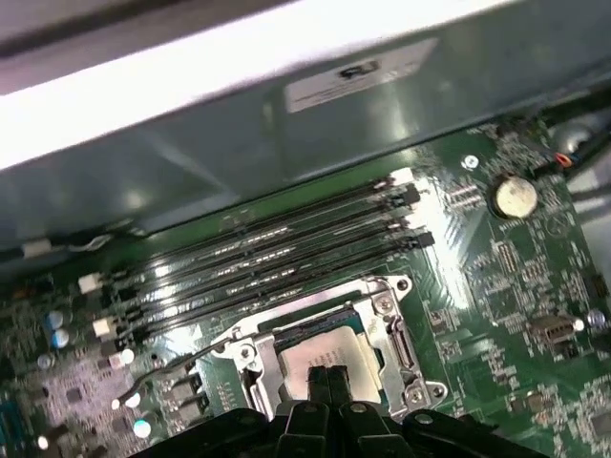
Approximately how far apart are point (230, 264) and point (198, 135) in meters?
0.11

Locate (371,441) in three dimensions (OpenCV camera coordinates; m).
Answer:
(0.016, 0.050, 0.090)

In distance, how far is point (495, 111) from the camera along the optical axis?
17.7 centimetres

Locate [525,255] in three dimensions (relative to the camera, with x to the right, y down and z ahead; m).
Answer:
(0.112, 0.011, 0.190)

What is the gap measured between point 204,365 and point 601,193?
0.23 m

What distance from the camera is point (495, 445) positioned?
0.09 metres

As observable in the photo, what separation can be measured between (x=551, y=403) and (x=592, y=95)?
16.6 centimetres

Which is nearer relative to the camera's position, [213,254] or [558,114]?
[213,254]

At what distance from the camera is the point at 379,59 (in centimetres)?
7.2

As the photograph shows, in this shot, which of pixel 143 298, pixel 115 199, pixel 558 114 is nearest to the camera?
pixel 115 199

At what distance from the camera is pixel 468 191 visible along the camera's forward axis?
0.19 meters

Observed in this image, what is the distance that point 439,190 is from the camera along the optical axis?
0.620 ft

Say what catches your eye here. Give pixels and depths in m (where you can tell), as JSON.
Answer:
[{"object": "round coin battery", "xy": [515, 196], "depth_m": 0.184}, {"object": "thin wire lever", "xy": [177, 366]}, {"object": "green motherboard", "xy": [496, 277], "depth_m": 0.189}, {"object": "cpu", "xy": [362, 356], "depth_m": 0.179}, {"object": "grey case wall", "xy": [240, 134], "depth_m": 0.090}]

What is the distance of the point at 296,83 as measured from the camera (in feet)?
0.23

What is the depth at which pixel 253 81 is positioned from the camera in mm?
65

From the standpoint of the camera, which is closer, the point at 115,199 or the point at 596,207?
the point at 115,199

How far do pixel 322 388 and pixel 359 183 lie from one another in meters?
0.10

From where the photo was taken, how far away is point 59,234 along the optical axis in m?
0.14
